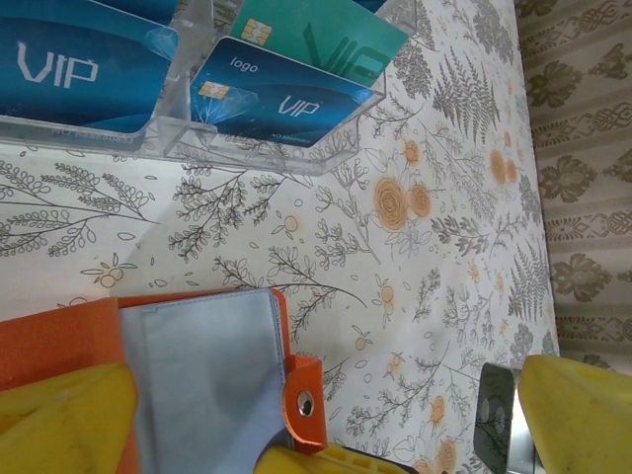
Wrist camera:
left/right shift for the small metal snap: 0.3 inches left.
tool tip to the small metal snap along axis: 1.4 inches.
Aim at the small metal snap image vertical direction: Down.
